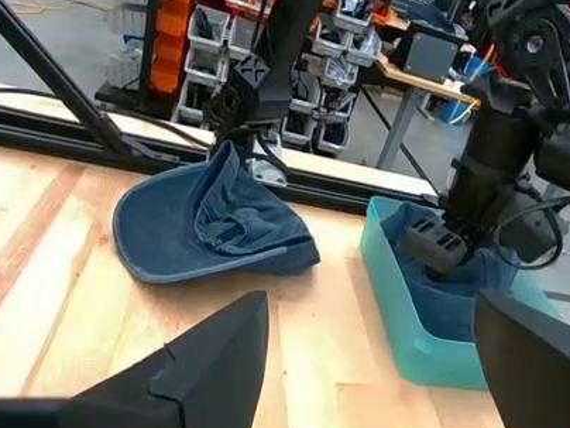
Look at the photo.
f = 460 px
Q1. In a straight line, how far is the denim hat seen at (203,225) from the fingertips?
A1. 44.3 cm

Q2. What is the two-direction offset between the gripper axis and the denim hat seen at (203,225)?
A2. 14.9 cm left, 12.4 cm down

